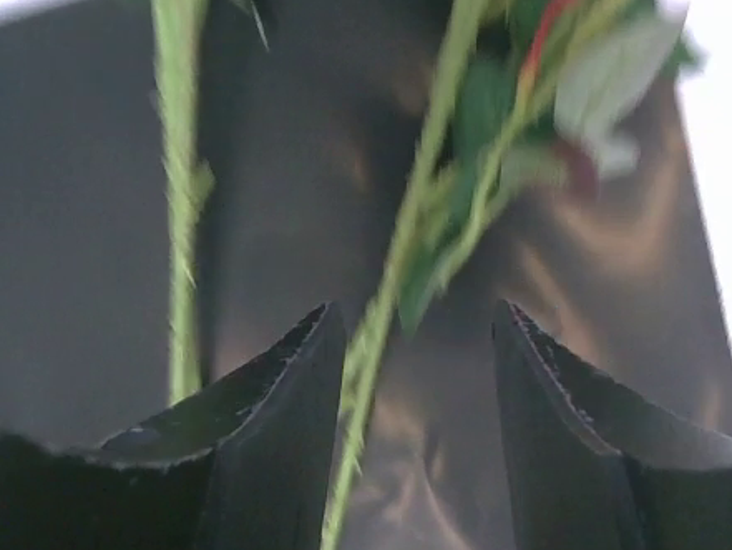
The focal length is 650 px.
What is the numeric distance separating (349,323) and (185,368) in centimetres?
5.6

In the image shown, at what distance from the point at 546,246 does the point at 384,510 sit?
0.352 feet

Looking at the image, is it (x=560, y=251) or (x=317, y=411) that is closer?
(x=317, y=411)

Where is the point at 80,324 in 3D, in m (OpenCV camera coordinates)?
(-0.093, 0.016, 0.222)

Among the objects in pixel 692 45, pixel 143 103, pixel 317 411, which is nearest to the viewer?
pixel 317 411

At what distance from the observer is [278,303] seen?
0.212 meters

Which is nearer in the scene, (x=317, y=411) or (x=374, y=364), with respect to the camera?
(x=317, y=411)

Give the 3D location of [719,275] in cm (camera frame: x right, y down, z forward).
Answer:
(10.9, 0.0, 19.0)

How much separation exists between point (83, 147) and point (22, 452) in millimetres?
189

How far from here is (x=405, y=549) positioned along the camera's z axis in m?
0.231

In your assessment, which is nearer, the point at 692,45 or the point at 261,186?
the point at 692,45

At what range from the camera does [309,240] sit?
0.205 meters

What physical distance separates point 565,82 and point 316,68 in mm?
75

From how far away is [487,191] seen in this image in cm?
17.6

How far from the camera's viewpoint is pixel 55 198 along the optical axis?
212 mm

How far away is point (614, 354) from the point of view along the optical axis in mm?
201

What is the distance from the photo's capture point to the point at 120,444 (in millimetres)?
75

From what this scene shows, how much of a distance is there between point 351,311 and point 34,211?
106mm

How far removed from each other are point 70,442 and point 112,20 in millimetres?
141

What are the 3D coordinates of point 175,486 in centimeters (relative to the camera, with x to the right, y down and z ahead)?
(-1.4, 1.5, 4.9)

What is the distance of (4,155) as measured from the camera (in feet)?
0.690

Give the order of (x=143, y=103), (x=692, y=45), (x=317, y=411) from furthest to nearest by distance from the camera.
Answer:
(x=143, y=103) > (x=692, y=45) > (x=317, y=411)

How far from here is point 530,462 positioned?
0.093 m
